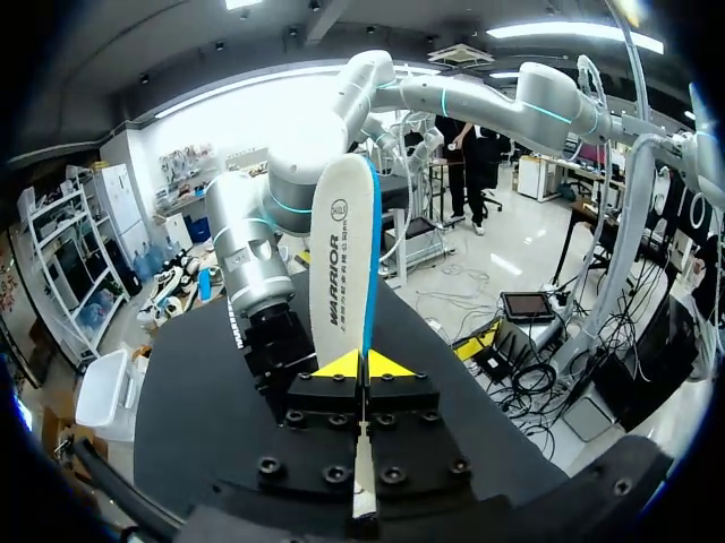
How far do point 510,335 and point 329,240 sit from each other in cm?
111.2

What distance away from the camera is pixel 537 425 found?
646 millimetres

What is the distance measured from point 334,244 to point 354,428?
8.6 cm

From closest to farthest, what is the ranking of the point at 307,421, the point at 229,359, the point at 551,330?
the point at 307,421
the point at 229,359
the point at 551,330

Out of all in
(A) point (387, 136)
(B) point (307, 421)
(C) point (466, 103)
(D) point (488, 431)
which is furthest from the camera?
(A) point (387, 136)

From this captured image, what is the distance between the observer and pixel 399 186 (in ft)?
4.403

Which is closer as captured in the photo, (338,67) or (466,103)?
(466,103)

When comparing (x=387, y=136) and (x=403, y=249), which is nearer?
(x=387, y=136)

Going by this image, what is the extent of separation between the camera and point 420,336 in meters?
0.423

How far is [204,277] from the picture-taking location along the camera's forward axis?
1094 mm

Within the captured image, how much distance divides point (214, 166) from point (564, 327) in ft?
17.044

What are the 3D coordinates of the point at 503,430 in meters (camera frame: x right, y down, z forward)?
(0.197, 0.235, 0.238)

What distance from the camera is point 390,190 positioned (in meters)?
1.284

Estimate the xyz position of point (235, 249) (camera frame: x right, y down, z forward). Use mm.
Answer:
(-176, -23, 291)

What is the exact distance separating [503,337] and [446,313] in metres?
0.528

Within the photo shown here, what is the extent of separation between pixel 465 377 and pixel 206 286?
1.243 m

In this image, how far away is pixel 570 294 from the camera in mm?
770

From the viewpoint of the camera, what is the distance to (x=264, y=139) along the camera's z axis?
374.7cm

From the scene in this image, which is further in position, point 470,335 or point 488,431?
point 470,335

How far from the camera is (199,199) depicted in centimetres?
349.8

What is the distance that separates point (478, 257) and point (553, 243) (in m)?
1.061

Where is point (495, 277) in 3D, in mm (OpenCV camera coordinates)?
(1047, 93, 1718)

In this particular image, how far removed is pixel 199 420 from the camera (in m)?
0.290
